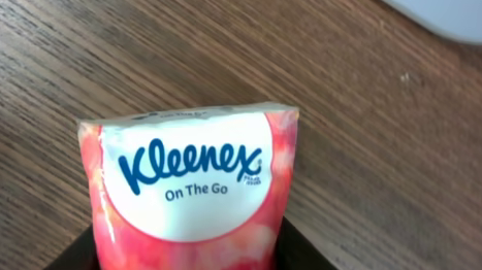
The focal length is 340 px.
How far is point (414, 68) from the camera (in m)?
0.121
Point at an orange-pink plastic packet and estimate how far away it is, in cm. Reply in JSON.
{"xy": [188, 167], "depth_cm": 6.4}
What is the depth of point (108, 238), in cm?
6.5
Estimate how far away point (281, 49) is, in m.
0.116
